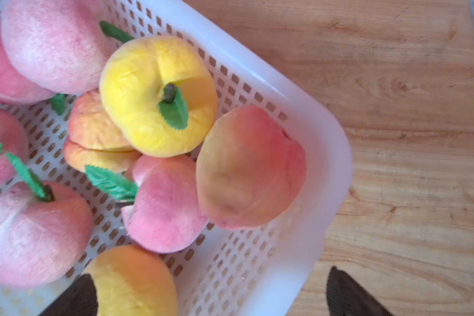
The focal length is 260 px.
The side-to-side move that centers the gripper on the peach near x=252, y=161 is 2.1 cm to the right.
Moving straight along its axis, the tool tip reaches the level of the peach near x=252, y=161 after 6.0 cm.
